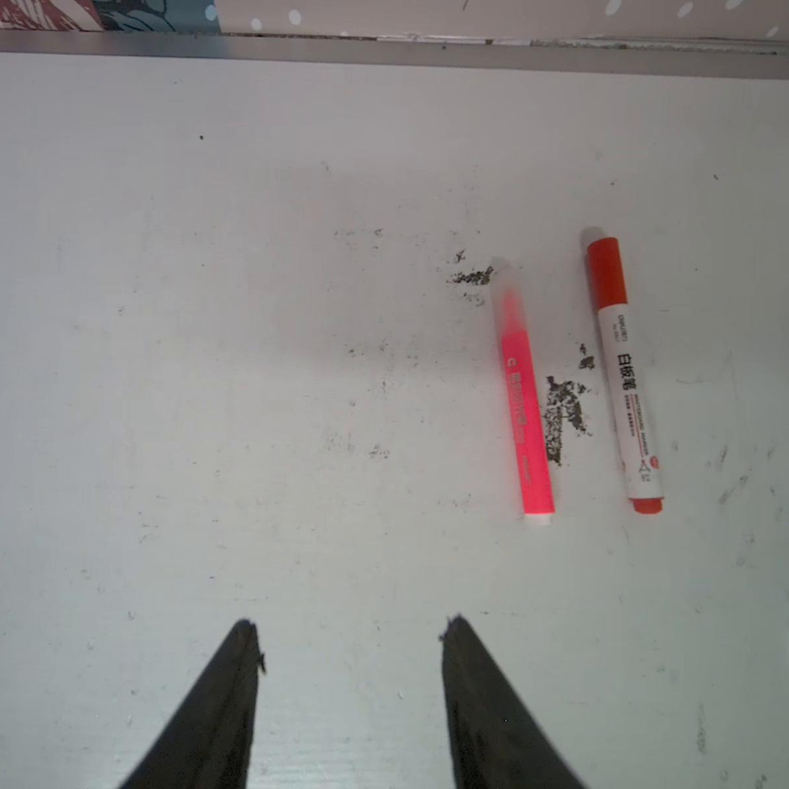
Operator: Using the camera on the wrist, should the hand be nudged up or down to point right at the red cap at (605,256)?
Robot: Up
Operator: How far is the pink pen at (505,283) from my fingertips? Say it as you would aloud.
Robot: Twenty-two centimetres
Operator: Looking at the image, how far left or right of the fingertips is the red cap at (605,256)? Say it as you would aloud.
Robot: Fifteen centimetres to the right
Operator: How far ahead along the tool axis is the red cap at (605,256) from the TCP? Say it as you would aloud.
Robot: Twenty centimetres
